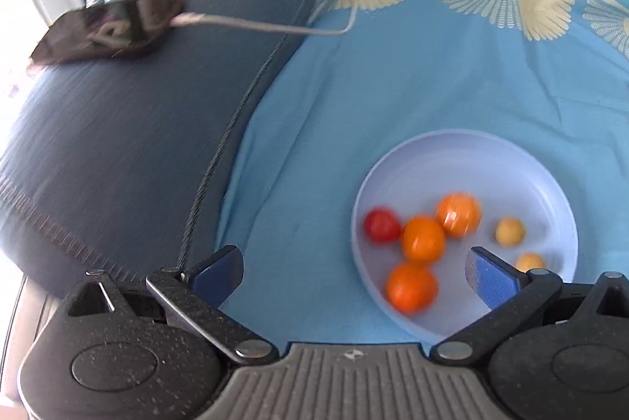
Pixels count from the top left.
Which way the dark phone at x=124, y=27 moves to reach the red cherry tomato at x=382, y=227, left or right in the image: right.
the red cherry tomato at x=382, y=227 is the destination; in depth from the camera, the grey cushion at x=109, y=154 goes farther
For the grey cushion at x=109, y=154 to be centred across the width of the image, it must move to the right.
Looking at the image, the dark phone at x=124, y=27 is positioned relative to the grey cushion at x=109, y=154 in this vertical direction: up.
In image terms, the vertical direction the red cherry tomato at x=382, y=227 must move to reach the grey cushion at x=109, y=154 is up.
